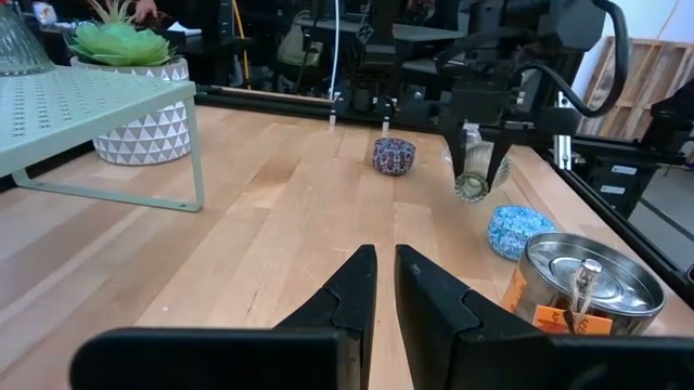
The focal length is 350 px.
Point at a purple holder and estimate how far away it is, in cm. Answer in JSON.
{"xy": [395, 155], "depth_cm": 50.9}
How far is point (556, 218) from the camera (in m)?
0.46
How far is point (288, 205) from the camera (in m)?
0.43
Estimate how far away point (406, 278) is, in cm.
8.7
